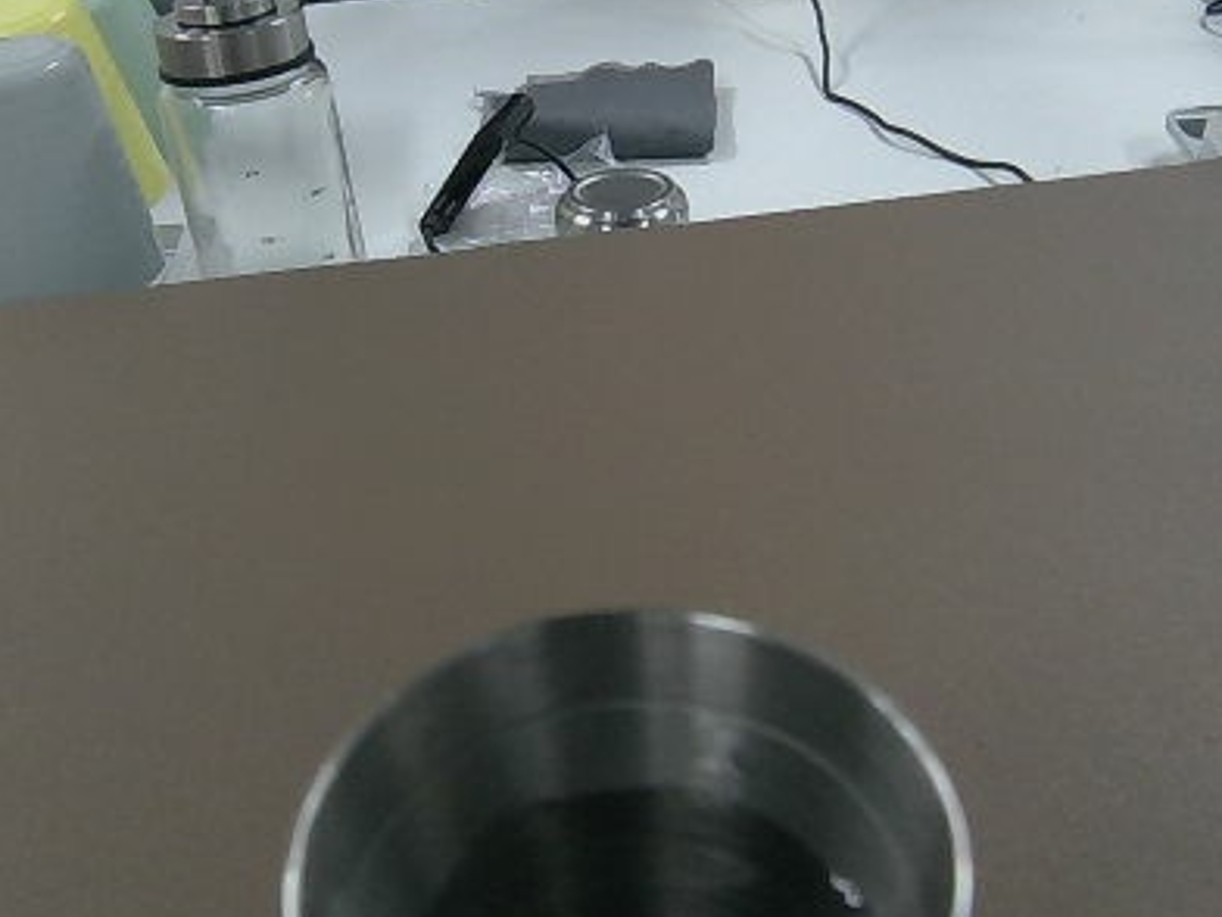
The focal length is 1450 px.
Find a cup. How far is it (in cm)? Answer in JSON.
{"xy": [634, 874], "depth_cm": 12.6}
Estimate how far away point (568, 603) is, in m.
0.304
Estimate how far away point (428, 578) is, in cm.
31.5
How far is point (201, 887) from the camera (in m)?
0.248
